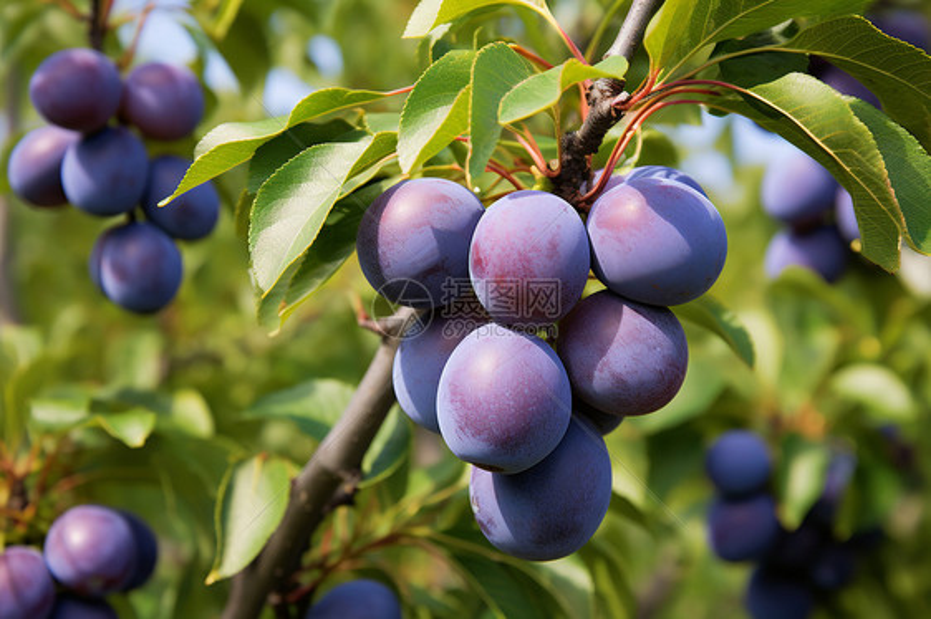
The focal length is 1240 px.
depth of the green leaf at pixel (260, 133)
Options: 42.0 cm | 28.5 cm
42.0 cm

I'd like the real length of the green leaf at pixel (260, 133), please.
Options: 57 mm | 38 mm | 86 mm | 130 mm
86 mm

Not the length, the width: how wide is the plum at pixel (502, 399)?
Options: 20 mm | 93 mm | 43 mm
43 mm

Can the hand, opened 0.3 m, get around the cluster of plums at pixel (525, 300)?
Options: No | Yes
Yes

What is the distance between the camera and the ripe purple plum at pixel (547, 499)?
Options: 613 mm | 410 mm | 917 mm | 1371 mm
410 mm

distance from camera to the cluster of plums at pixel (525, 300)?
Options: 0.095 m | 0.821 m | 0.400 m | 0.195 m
0.400 m

